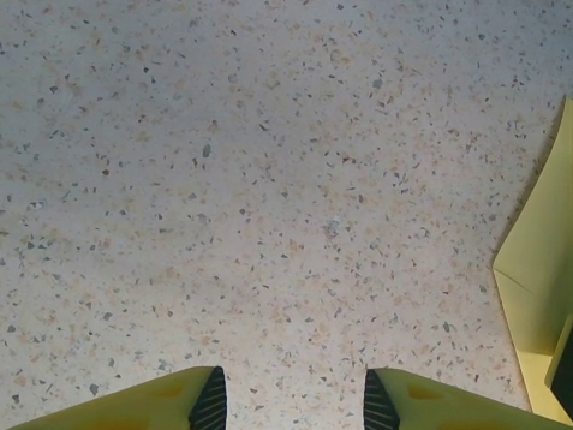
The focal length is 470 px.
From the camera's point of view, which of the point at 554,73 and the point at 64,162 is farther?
the point at 554,73

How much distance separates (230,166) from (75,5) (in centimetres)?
9.0

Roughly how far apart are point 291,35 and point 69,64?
0.094 m

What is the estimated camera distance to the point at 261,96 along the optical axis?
0.672 feet

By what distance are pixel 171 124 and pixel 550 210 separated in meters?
0.190

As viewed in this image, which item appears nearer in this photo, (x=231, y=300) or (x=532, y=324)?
(x=231, y=300)

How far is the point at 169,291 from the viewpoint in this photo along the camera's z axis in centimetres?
19.1

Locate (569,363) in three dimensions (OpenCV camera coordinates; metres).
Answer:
(0.120, 0.063, 0.195)

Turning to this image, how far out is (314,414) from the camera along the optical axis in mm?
202

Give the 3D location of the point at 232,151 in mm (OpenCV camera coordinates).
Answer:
(-23, -27, 200)

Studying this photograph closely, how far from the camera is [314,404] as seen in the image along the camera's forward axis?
20.2 cm

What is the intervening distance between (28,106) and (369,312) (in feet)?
0.545

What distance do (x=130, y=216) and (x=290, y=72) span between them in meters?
0.093

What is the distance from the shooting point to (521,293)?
0.229 meters

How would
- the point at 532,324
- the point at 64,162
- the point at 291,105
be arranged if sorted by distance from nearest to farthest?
1. the point at 64,162
2. the point at 291,105
3. the point at 532,324

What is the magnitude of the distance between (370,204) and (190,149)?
3.29 inches

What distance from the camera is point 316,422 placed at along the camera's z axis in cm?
20.2

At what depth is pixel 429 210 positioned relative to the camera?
220 mm

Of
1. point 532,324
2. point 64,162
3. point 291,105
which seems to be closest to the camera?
point 64,162

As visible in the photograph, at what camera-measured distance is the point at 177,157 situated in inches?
7.68

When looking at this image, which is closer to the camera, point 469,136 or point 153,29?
point 153,29

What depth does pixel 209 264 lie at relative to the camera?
19.6 centimetres

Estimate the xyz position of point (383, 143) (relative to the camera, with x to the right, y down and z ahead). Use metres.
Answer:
(0.045, -0.033, 0.217)
